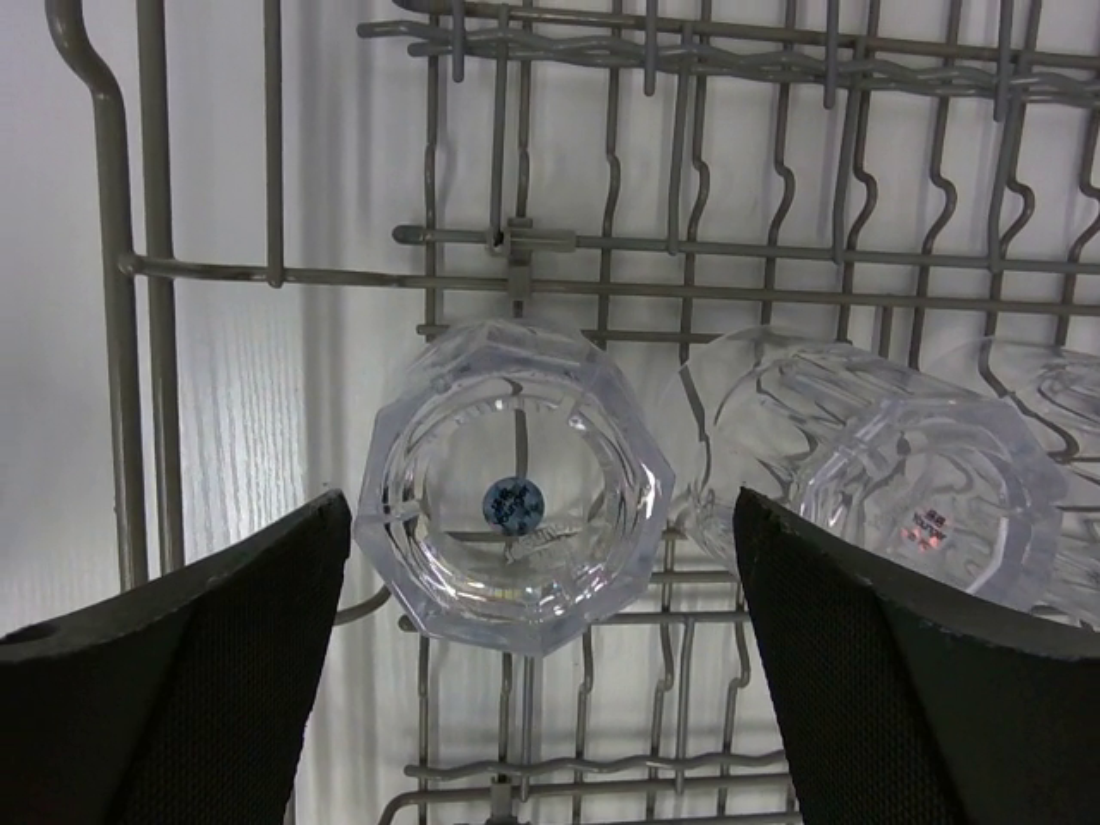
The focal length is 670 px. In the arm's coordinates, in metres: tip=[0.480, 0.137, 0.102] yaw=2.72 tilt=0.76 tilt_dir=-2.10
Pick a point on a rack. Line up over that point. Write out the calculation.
Rack: at (700, 50)
Spot straight below the gripper: (538, 508)
Offset right in the picture ~ 0.061 m
Offset up in the picture ~ 0.129 m
Picture right, in the arm's axes = (cos(yaw), sin(yaw)) = (cos(2.72), sin(2.72)) = (-0.912, 0.409)
Picture up, in the arm's axes = (-sin(yaw), cos(yaw)) = (-0.409, -0.912)
Move = offset right * picture right + offset up * picture up = 0.061 * (-0.912, 0.409) + 0.129 * (-0.409, -0.912) = (-0.108, -0.093) m
New position = tip + move = (0.480, 0.137) + (-0.108, -0.093) = (0.372, 0.044) m
Length of the move = sqrt((-0.108)**2 + (-0.093)**2) = 0.143 m
Lined up already (within 0.02 m)? 0.143 >= 0.02, so no
